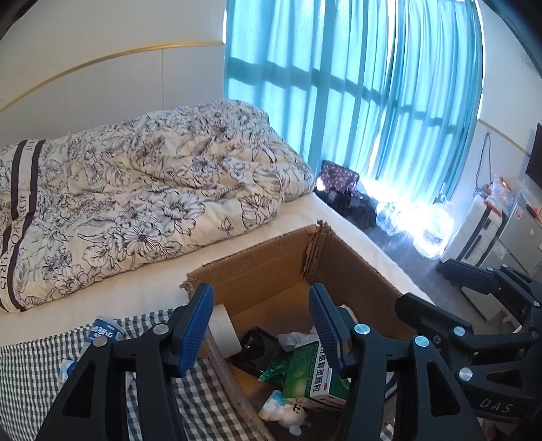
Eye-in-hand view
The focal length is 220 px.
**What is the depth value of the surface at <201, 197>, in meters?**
0.495

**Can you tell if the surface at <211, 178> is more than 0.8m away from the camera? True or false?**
false

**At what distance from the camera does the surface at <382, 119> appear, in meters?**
1.746

